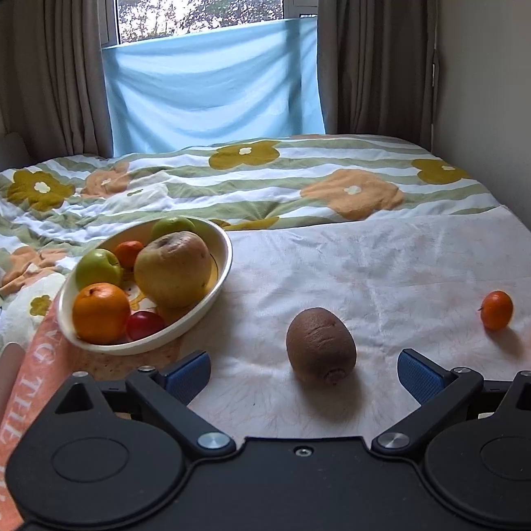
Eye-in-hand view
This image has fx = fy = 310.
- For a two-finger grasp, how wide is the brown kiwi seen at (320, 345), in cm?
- 5.1cm
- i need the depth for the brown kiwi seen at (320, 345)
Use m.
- 0.214m
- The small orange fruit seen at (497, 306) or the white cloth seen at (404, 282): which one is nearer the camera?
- the small orange fruit
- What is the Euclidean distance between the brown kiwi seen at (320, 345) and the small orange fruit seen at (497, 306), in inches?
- 6.7in
